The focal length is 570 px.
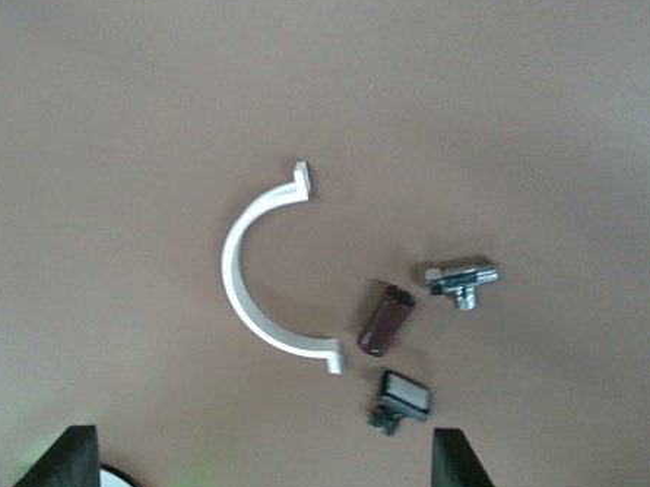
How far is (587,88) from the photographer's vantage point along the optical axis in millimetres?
431

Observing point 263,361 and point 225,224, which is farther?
point 263,361

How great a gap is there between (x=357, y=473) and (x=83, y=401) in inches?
12.32

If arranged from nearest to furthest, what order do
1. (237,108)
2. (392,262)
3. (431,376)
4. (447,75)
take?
(447,75) → (237,108) → (392,262) → (431,376)

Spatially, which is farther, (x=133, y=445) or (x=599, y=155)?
(x=133, y=445)

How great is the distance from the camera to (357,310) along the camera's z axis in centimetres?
53.0

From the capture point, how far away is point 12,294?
0.581m

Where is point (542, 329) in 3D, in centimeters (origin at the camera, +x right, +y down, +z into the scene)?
(19.4, 7.7, 51.2)

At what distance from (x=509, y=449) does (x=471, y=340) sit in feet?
0.432

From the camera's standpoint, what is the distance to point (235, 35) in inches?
17.75

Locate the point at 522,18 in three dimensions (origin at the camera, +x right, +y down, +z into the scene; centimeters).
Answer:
(14.4, -16.5, 41.9)

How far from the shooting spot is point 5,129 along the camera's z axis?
510mm

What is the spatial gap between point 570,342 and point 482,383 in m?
0.087

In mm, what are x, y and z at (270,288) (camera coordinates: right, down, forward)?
(-51, 43, 534)

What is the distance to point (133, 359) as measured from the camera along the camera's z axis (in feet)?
1.935

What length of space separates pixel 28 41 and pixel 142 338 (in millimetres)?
299

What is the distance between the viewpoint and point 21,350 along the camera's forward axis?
607 mm

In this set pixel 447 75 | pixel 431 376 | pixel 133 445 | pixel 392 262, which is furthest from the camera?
pixel 133 445

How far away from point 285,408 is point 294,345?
9.4 centimetres

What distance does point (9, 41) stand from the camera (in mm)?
478

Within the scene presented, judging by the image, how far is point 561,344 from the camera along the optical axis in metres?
0.514

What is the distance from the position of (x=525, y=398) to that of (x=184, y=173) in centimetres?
37.9
